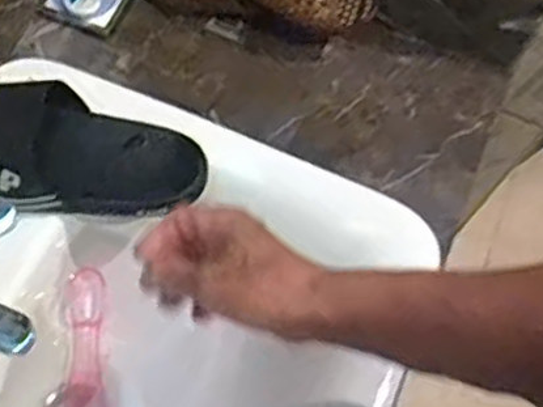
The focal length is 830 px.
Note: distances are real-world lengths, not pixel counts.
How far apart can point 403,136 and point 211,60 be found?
22.5 centimetres

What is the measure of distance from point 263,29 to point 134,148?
0.305 metres

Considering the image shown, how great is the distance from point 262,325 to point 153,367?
246 millimetres

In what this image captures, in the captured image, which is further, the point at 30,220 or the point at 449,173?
the point at 449,173

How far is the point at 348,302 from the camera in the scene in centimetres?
51.5

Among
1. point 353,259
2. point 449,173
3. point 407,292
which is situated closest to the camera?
point 407,292

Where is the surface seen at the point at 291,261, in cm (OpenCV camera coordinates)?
(1.0, 3.7, 54.2)

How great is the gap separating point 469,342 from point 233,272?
5.69 inches

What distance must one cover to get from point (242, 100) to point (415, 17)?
0.691 feet

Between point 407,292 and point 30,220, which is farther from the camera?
point 30,220

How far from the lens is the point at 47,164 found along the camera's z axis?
0.695 metres

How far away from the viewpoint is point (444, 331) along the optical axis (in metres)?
0.504

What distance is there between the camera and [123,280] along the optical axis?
2.499 feet

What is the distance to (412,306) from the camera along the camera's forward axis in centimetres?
50.4

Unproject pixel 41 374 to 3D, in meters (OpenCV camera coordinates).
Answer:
(-0.211, 0.158, 0.732)

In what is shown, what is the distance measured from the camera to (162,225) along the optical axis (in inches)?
23.30

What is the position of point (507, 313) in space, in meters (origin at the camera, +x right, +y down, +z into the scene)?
(0.128, 0.062, 0.493)

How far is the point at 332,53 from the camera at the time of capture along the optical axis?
3.177 ft

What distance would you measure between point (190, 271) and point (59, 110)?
0.224 meters

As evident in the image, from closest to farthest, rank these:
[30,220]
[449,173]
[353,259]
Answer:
[30,220], [353,259], [449,173]

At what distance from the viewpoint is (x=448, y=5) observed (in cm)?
93.4

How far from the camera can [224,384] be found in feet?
2.472
